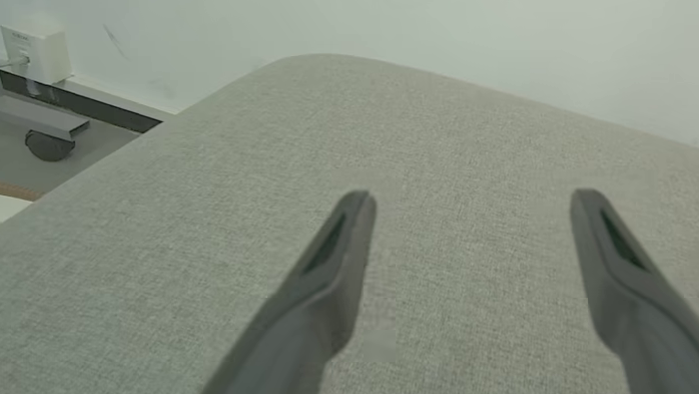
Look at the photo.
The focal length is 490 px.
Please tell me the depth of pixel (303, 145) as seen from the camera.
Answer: Approximately 35.0 cm.
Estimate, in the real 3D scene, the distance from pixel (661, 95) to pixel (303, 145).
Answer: The distance is about 49.3 cm.
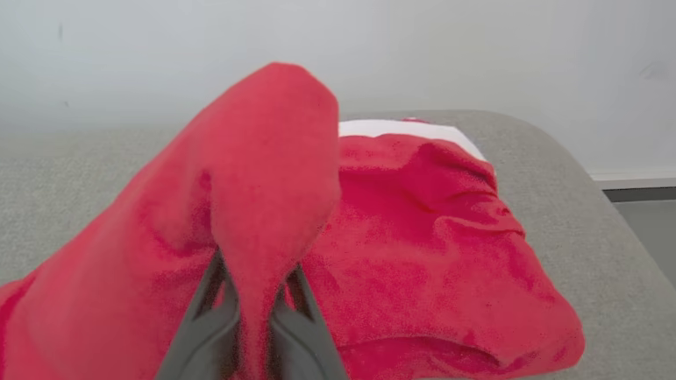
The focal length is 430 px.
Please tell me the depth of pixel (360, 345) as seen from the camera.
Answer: Approximately 21.1 cm.
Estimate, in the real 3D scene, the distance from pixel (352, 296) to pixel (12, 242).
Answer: The distance is about 21.5 cm.
